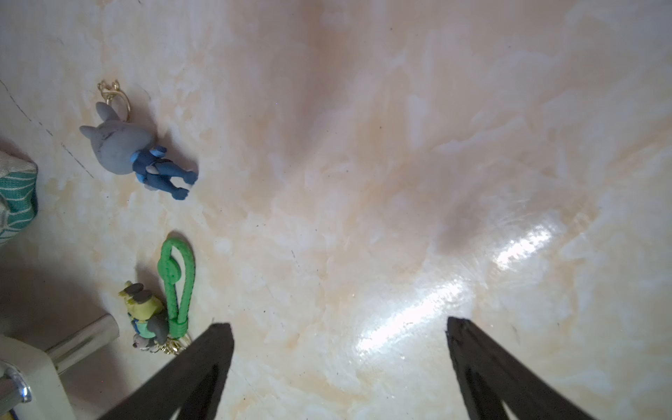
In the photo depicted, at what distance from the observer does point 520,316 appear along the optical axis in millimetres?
120

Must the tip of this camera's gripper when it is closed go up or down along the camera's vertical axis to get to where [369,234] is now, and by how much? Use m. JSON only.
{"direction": "up", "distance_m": 0.036}

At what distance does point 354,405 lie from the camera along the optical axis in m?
0.17

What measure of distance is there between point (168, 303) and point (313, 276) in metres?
0.14

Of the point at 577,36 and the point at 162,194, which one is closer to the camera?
the point at 577,36

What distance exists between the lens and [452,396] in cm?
14.4

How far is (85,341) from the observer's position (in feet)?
0.75

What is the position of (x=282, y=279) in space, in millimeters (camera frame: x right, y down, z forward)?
(-39, 47, 164)

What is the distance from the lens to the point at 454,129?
11.0 cm

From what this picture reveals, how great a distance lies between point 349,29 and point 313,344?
18.3 centimetres

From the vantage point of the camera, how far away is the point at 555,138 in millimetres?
99

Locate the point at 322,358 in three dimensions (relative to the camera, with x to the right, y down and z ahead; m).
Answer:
(-0.011, 0.103, 0.170)

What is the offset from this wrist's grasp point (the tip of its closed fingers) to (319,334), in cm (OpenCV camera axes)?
(-1.4, 3.3, 7.0)

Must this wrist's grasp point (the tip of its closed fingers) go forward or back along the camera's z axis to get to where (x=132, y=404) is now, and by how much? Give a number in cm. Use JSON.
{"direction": "back", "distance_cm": 3.7}

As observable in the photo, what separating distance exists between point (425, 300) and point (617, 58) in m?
0.12

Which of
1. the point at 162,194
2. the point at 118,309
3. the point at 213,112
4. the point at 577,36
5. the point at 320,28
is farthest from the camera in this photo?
the point at 118,309

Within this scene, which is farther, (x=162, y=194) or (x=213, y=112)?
(x=162, y=194)

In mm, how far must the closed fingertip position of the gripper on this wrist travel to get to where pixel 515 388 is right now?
57

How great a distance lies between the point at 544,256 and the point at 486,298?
0.03 meters

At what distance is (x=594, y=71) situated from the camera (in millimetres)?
90

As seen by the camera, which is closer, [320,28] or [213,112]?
[320,28]

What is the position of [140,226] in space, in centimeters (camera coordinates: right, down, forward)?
(-16.9, 1.6, 20.0)

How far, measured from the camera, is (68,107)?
194 millimetres

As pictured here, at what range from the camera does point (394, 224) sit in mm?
129

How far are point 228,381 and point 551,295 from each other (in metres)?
0.25

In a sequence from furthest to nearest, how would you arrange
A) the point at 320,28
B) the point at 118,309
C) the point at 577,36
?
the point at 118,309 → the point at 320,28 → the point at 577,36

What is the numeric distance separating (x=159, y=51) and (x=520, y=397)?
23.3 cm
